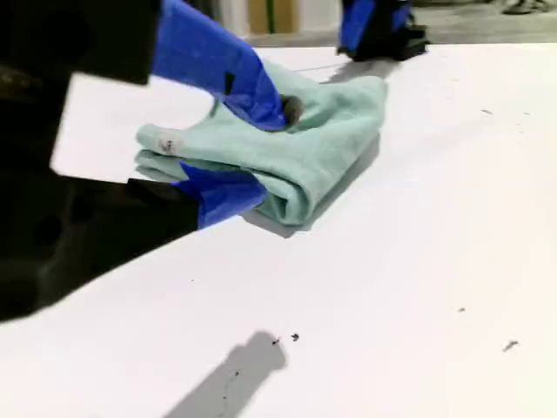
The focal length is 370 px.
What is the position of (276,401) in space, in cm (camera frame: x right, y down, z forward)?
(-0.6, 6.3, 11.0)

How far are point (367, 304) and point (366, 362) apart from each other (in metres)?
0.023

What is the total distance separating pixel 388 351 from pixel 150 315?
3.33 inches

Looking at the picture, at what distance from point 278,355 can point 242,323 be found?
1.9 centimetres

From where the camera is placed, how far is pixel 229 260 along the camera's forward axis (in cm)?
16.0

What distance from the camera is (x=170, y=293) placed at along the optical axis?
0.147 metres

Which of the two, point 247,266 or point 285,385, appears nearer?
point 285,385

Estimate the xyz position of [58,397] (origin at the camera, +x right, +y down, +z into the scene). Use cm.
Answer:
(-7.1, 6.5, 11.5)

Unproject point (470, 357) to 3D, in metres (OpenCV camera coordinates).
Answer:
(0.054, 0.054, 0.120)

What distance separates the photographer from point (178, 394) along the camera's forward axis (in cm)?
11.3

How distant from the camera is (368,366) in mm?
118

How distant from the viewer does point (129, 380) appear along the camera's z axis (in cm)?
11.8

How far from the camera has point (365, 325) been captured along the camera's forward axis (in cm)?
12.9

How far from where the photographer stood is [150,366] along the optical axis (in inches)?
4.80

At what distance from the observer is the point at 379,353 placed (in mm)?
121

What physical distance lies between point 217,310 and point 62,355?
0.051m

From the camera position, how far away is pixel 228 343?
0.127 meters

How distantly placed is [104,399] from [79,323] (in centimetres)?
3.6

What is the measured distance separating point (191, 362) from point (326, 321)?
46 millimetres
